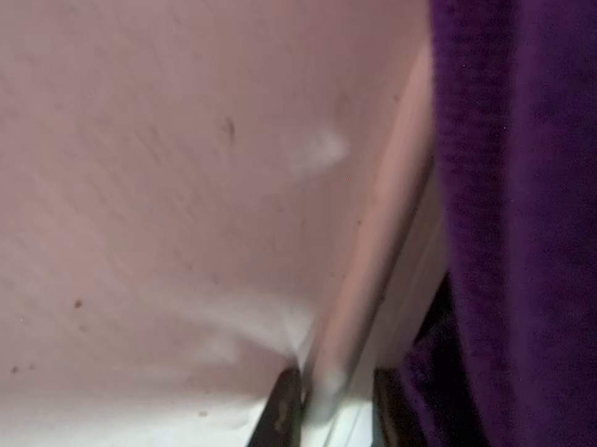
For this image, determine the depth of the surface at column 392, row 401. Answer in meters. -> Around 0.085 m
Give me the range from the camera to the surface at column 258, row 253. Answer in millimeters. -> Around 79 mm
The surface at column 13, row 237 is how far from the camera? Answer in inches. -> Around 2.7 in
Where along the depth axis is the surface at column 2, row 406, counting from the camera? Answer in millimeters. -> Around 91 mm
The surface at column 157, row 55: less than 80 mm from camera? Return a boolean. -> True
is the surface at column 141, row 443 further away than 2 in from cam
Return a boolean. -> True
